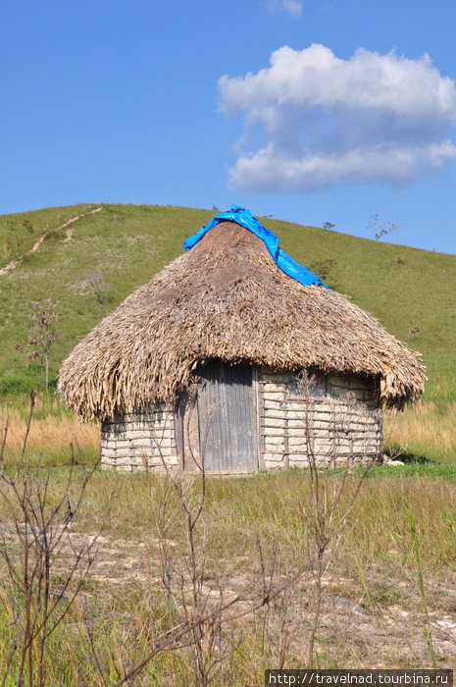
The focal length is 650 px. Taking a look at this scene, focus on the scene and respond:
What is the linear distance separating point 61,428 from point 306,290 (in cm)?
704

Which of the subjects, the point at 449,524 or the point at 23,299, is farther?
the point at 23,299

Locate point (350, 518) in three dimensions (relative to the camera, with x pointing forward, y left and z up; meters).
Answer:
(5.64, -1.06, -1.51)

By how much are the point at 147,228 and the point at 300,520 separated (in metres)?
38.9

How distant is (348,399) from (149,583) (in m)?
1.20

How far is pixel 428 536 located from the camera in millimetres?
4973

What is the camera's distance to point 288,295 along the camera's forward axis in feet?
39.8

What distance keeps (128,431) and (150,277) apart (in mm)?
23547

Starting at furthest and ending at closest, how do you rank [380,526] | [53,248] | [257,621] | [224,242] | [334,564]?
[53,248] > [224,242] > [380,526] > [334,564] > [257,621]

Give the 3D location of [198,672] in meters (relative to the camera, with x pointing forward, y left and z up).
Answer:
(2.39, 0.11, -1.20)

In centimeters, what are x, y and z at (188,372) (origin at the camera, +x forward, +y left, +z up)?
(1078, 65, -48)

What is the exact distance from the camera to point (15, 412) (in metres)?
17.2

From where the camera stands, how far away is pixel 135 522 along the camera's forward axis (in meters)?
6.08

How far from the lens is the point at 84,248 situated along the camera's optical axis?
38.8 metres

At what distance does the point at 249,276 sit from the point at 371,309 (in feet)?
77.7

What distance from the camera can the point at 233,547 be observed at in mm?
5078

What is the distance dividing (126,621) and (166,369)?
24.8 feet

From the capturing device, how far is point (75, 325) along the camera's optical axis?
3045 centimetres

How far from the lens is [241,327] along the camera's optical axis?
11.1 metres

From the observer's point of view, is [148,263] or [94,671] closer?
[94,671]

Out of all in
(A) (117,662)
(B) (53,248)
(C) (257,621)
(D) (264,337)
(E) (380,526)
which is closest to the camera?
(A) (117,662)

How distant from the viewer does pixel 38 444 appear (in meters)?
15.0

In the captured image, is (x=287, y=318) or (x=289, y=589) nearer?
(x=289, y=589)
